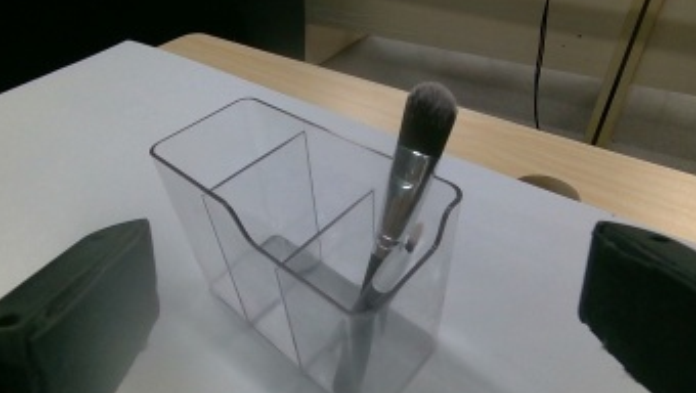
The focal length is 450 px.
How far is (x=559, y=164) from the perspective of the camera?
1.204ft

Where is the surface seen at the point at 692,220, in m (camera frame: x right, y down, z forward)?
(0.235, 0.016, 0.313)

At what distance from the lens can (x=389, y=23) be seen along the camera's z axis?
5.098ft

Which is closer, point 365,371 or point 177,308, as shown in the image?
point 365,371

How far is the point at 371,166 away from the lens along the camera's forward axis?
0.192 meters

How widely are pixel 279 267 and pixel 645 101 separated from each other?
174.4 cm

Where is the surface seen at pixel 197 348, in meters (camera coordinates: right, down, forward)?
(-0.080, 0.081, 0.231)

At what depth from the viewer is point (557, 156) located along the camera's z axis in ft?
1.229

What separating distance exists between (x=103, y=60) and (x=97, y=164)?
237 mm

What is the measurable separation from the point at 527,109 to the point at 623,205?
4.490 feet

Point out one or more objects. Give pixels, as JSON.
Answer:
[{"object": "clear organiser", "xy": [232, 179]}]

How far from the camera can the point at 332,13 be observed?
1.665 meters

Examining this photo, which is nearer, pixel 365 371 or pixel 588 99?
pixel 365 371

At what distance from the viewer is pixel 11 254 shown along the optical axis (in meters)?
0.290

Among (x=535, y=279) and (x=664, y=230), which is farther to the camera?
(x=664, y=230)

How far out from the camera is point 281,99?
0.433 m

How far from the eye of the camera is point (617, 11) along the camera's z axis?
1.176 metres

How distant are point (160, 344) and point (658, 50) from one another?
1382mm
